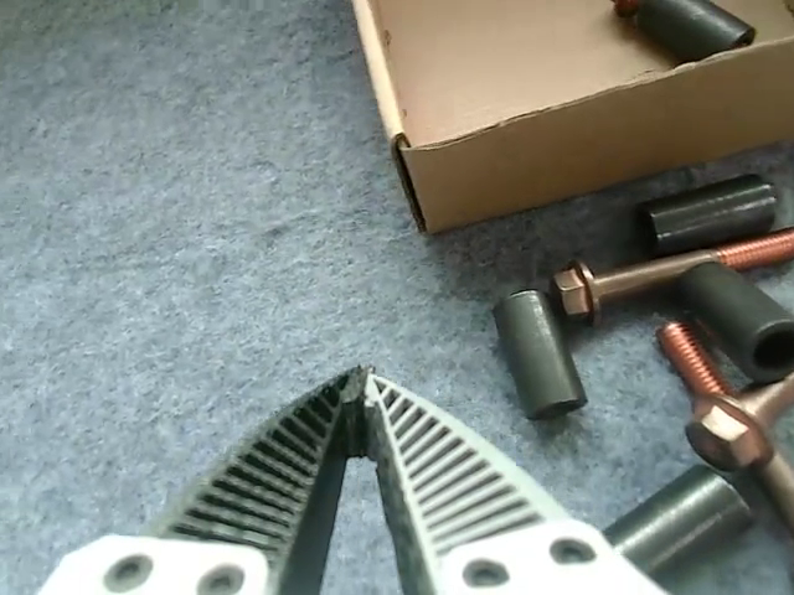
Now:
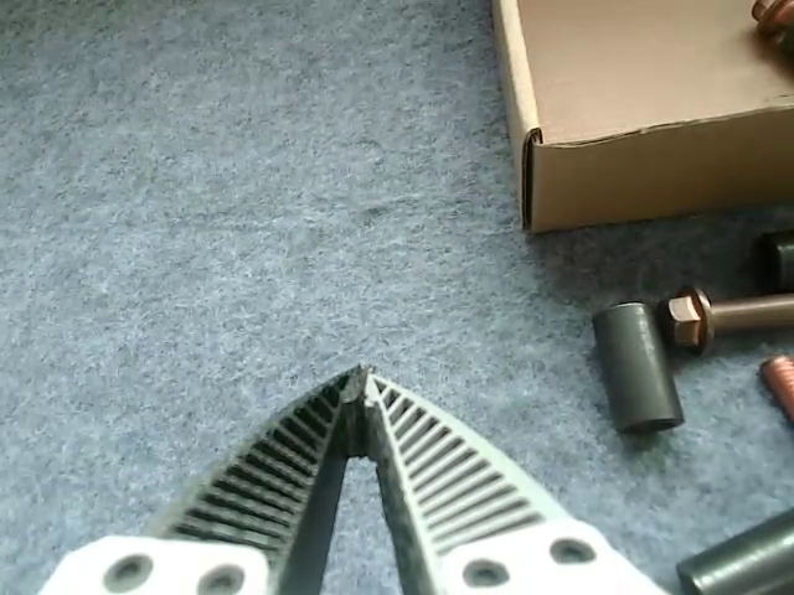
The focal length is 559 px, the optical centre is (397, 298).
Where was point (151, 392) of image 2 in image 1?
[68, 445]
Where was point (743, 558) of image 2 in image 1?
[653, 521]
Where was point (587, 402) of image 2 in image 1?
[498, 394]
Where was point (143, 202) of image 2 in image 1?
[40, 252]
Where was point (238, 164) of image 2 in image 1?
[135, 201]
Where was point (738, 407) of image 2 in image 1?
[639, 378]
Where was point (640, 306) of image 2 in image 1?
[534, 294]
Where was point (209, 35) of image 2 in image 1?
[93, 74]
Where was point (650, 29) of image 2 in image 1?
[521, 20]
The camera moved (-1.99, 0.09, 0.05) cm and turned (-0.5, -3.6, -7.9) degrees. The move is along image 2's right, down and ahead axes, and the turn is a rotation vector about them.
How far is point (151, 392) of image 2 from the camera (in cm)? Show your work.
Same point in image 1: (68, 445)
Lens distortion: small
With the camera's turn undone = (68, 445) rotated by (0.5, 3.6, 7.9) degrees = (98, 392)
Shift in x = 98 - 151 = -53 px
Pixels from centre = 98 - 397 = -299 px
Depth = (focal length * move right - pixels from centre * move ahead) / shift = (559 * (-1.99) - (-299) * 0.05) / (-53) = (-1112.41 - (-14.95)) / (-53) = -1097.46 / (-53) = 20.7 cm
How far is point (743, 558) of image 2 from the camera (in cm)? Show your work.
Same point in image 1: (653, 521)
Lens distortion: small
With the camera's turn undone = (653, 521) rotated by (0.5, 3.6, 7.9) degrees = (661, 558)
Shift in x = 661 - 743 = -82 px
Pixels from centre = 661 - 397 = 264 px
Depth = (focal length * move right - pixels from centre * move ahead) / shift = (559 * (-1.99) - 264 * 0.05) / (-82) = (-1112.41 - 13.2) / (-82) = -1125.61 / (-82) = 13.7 cm
